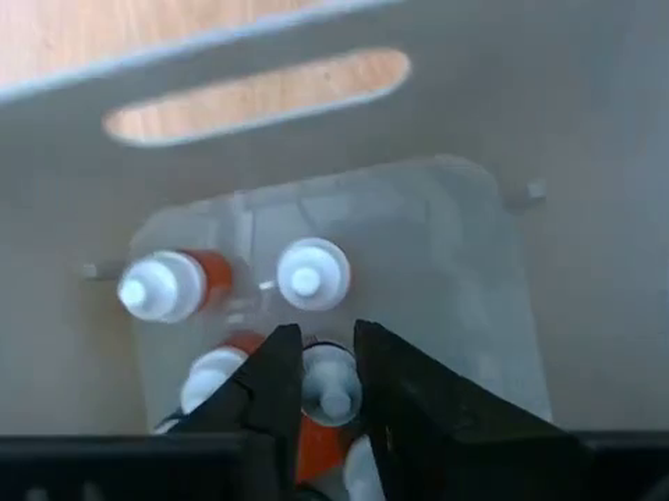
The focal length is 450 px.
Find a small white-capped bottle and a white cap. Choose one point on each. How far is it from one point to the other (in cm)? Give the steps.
Small white-capped bottle: at (332, 388), depth ≈ 9.4 cm
White cap: at (314, 265), depth ≈ 10.6 cm
Offset across the image ≈ 2.6 cm
Depth offset = 10.6 − 9.4 = 1.2 cm
Distance = √(offset across the image² + depth offset²) = √(2.6² + 1.2²) = 2.9 cm
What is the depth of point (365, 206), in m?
0.135
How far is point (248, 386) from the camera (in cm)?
7.2
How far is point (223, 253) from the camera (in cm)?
13.7
